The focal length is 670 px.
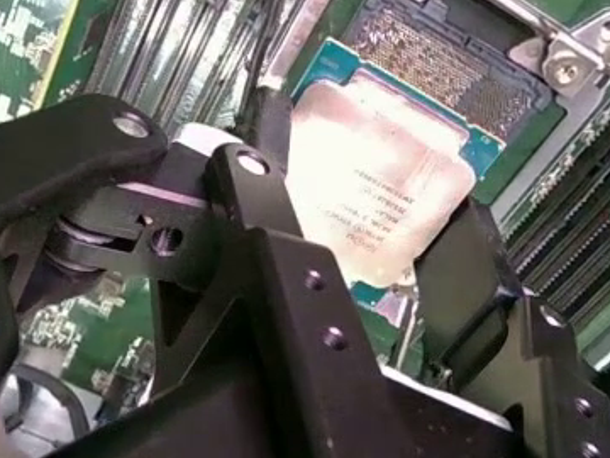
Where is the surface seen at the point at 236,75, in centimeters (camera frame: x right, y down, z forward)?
(-1.7, -3.9, 17.0)

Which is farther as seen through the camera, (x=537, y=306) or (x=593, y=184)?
(x=593, y=184)

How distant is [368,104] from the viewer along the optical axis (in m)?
0.144

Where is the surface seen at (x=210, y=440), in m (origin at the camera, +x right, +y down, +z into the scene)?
(-0.010, 0.022, 0.069)

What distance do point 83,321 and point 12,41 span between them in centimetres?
9.4

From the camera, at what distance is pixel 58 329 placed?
227 millimetres

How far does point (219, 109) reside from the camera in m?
0.175

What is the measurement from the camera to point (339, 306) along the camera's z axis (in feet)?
0.285

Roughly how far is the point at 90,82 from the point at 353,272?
3.23 inches

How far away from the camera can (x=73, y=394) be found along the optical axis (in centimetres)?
22.4

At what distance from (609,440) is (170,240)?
7.3cm

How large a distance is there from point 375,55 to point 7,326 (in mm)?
118

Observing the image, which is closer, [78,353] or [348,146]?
[348,146]

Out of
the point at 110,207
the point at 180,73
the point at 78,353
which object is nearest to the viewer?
the point at 110,207

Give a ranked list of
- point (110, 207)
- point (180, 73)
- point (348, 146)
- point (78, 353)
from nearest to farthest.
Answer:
point (110, 207), point (348, 146), point (180, 73), point (78, 353)

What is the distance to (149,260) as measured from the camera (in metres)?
0.110

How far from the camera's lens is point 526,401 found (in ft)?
0.325

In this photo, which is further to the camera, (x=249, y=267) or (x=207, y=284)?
(x=207, y=284)

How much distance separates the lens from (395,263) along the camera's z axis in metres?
0.162

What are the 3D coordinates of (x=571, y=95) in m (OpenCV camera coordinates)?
(0.065, -0.033, 0.163)

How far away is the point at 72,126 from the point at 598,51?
0.405 feet

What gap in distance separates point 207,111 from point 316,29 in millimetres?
35

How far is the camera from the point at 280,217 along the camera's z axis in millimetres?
104
